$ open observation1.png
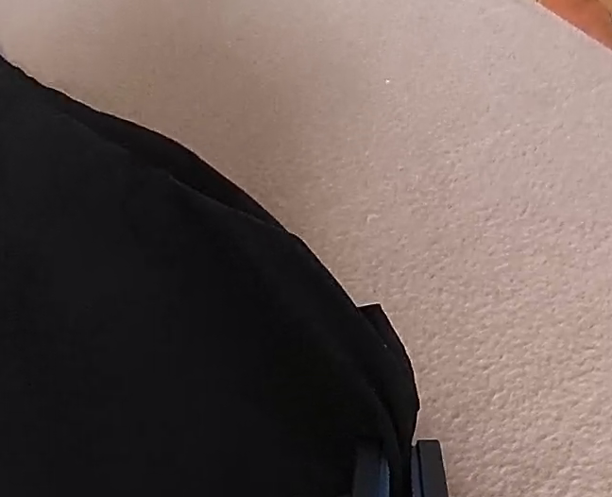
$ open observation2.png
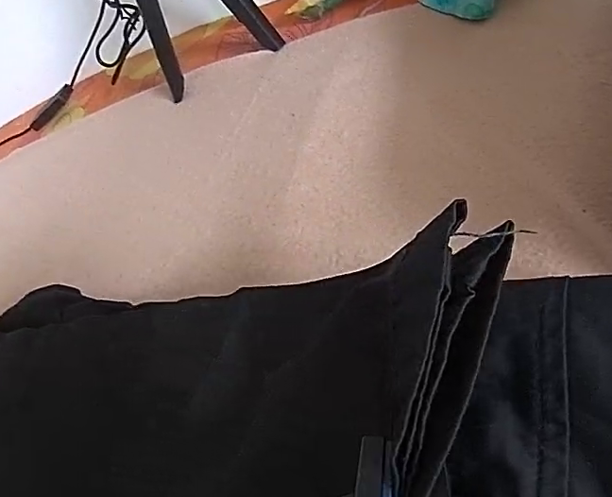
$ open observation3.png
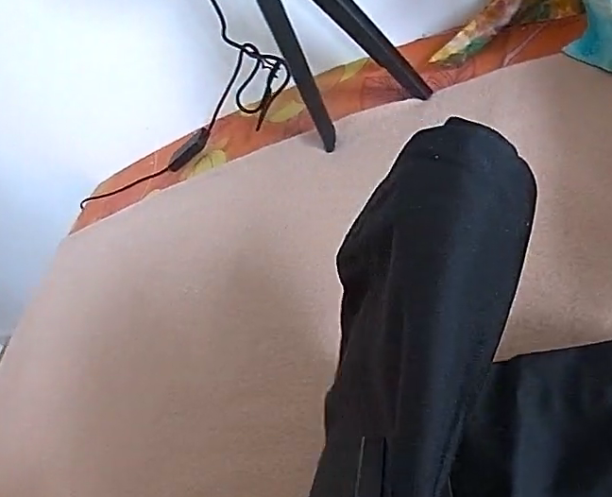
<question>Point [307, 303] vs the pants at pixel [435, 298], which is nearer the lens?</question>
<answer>the pants at pixel [435, 298]</answer>
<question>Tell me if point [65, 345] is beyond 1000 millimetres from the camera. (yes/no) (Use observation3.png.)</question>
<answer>no</answer>
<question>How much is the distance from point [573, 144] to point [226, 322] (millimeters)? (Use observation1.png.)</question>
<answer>approx. 182 millimetres</answer>
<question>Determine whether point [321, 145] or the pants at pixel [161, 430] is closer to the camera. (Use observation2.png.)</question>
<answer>the pants at pixel [161, 430]</answer>
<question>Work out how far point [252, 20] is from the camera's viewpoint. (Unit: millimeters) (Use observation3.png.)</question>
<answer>approx. 508 millimetres</answer>
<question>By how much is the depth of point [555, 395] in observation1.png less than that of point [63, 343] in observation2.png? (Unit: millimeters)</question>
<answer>65 millimetres</answer>
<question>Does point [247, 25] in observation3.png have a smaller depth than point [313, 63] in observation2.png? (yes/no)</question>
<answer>no</answer>
